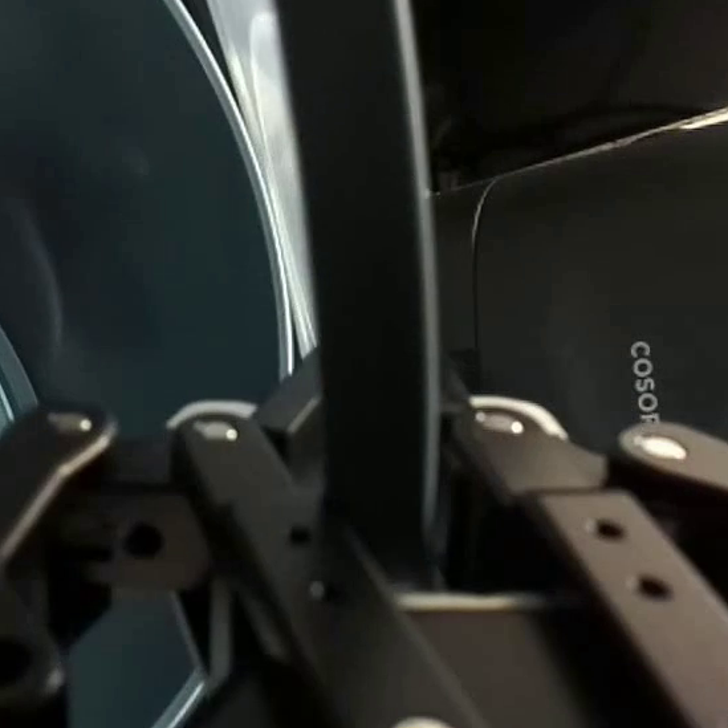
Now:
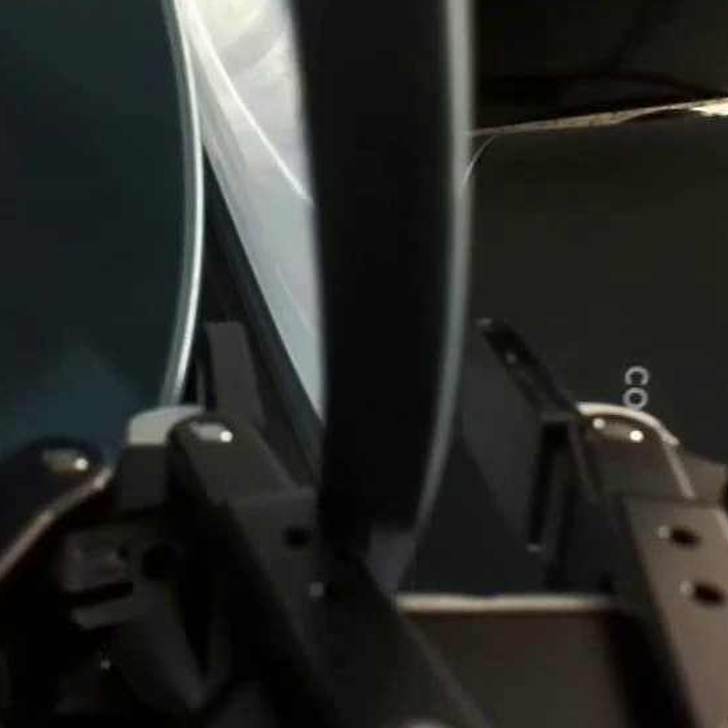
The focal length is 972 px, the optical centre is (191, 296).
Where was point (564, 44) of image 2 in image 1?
[555, 91]
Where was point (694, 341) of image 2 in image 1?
[683, 312]
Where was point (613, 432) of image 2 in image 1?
on the gripper
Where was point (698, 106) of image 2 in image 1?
[685, 124]
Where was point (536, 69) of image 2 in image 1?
[539, 116]
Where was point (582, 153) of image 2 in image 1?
[572, 180]
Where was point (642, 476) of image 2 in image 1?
on the gripper
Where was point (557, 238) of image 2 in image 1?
[562, 250]
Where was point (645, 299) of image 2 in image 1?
[640, 286]
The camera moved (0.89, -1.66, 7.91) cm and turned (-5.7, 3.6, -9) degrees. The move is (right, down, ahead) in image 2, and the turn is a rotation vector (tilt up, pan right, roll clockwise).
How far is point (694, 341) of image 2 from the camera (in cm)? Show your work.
In image 1: (683, 312)
Lens distortion: small
Without the rotation = (683, 312) rotated by (5.7, -3.6, 9) degrees = (608, 286)
Disparity in x = 608 - 694 = -86 px
Pixels from centre = 608 - 191 = 417 px
Depth = (focal length × move right - pixels from centre × move ahead) / disparity = (972 × 0.89 - 417 × 7.91) / (-86) = (865.08 - 3298.47) / (-86) = -2433.39 / (-86) = 28.3 cm
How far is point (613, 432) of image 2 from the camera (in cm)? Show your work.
In image 1: it moves with the camera, so can't triangulate
Depth ≈ 12.6 cm
